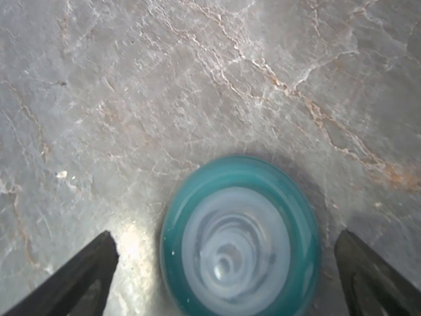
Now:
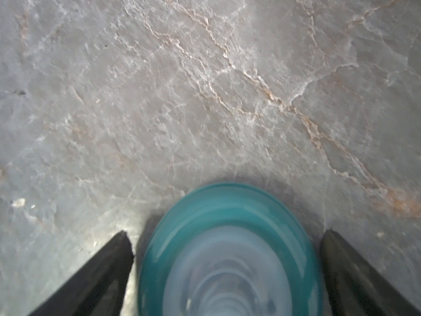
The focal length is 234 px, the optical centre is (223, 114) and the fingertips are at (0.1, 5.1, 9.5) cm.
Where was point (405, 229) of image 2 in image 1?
[401, 200]
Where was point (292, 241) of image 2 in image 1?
[296, 209]
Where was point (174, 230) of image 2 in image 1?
[190, 191]
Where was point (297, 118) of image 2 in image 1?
[301, 101]
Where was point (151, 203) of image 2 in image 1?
[171, 175]
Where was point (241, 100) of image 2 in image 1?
[250, 86]
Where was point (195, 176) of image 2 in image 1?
[209, 152]
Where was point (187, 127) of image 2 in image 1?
[203, 111]
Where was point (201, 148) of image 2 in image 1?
[214, 128]
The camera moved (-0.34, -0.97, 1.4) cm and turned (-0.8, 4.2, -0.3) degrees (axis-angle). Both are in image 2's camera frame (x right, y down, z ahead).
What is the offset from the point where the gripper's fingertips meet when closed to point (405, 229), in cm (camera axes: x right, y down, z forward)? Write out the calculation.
Match in image 1: (401, 200)
Lens distortion: small
Corrected for the turn = (401, 200) rotated by (0.8, -4.2, 0.3) degrees = (374, 193)
Shift in y = 193 - 229 = -36 px
Pixels from centre = 193 - 114 = 79 px
Depth = (focal length * move down - pixels from centre * move ahead) / shift = (234 * (-0.97) - 79 * 1.4) / (-36) = (-226.98 - 110.6) / (-36) = -337.58 / (-36) = 9.4 cm
Right of the camera: about 7.3 cm
Down from the camera: about 4.3 cm
From the fingertips = (right, down, depth) - fingertips = (7.3, 4.3, 9.4) - (0.1, 5.1, 9.5) = (7.2, -0.8, -0.1) cm
Would the fingertips close on that exact spot? no
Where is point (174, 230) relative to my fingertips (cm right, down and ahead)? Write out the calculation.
Match in image 1: (190, 191)
Lens distortion: small
Corrected for the turn = (190, 191) rotated by (0.8, -4.2, 0.3) degrees = (172, 188)
Shift in y = 188 - 230 = -42 px
Pixels from centre = 188 - 114 = 74 px
Depth = (focal length * move down - pixels from centre * move ahead) / shift = (234 * (-0.97) - 74 * 1.4) / (-42) = (-226.98 - 103.6) / (-42) = -330.58 / (-42) = 7.9 cm
Right of the camera: about -1.7 cm
Down from the camera: about 3.6 cm
From the fingertips = (right, down, depth) - fingertips = (-1.7, 3.6, 7.9) - (0.1, 5.1, 9.5) = (-1.8, -1.5, -1.6) cm
Would the fingertips close on that exact spot? no
